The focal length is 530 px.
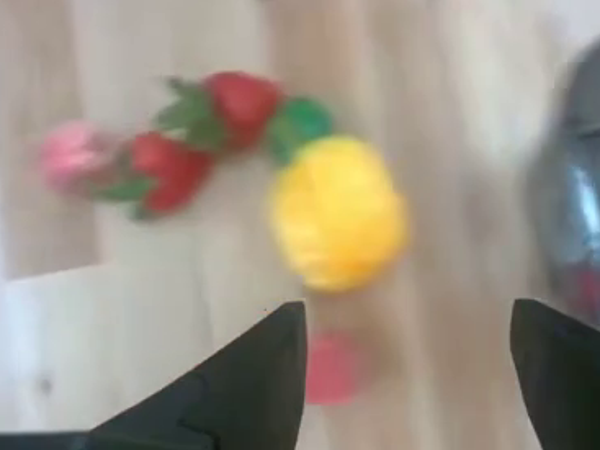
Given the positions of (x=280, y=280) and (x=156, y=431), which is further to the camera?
(x=280, y=280)

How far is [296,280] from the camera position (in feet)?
0.750

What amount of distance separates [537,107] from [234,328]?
160 mm

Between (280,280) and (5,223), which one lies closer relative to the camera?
(280,280)

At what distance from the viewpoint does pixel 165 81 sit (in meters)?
0.250

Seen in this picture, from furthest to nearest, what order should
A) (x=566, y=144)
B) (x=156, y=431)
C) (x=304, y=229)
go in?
1. (x=304, y=229)
2. (x=566, y=144)
3. (x=156, y=431)

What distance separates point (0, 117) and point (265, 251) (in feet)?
0.466

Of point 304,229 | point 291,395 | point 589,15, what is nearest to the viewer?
point 291,395

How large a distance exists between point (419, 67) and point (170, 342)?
0.526 ft

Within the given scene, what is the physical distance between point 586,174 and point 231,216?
5.77 inches

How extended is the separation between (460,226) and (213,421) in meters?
0.175

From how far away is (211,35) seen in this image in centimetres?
24.8

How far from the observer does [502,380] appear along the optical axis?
0.208 m

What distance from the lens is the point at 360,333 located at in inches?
8.70

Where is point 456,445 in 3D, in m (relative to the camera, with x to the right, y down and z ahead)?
(0.064, 0.090, 0.209)

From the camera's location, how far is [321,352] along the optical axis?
20.3 centimetres

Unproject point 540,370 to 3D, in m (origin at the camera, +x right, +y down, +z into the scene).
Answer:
(0.042, 0.025, 0.088)

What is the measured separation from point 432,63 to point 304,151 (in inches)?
3.00

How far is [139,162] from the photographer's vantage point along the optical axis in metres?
0.214

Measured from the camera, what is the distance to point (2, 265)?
25.5 centimetres

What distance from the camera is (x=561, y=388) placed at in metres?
0.081

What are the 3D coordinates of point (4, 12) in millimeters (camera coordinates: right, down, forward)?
(-140, -101, 269)

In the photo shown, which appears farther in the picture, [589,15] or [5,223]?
[5,223]
